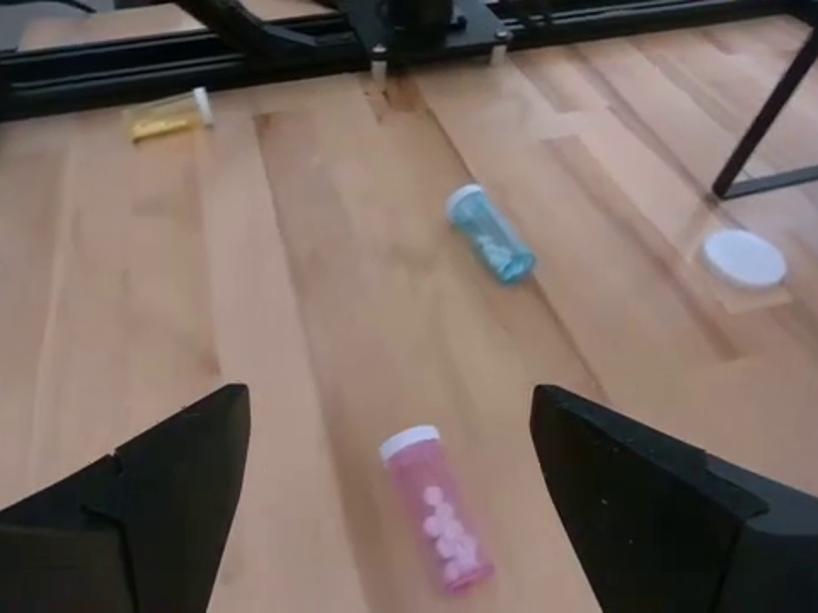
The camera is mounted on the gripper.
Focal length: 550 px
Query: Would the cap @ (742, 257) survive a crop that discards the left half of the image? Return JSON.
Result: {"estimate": "yes"}
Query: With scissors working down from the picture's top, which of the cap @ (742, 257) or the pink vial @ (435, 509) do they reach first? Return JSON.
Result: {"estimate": "the cap"}
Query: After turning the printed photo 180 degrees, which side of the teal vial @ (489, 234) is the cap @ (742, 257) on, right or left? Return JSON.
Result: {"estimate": "left"}
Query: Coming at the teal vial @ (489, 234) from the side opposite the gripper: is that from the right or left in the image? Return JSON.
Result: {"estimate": "right"}
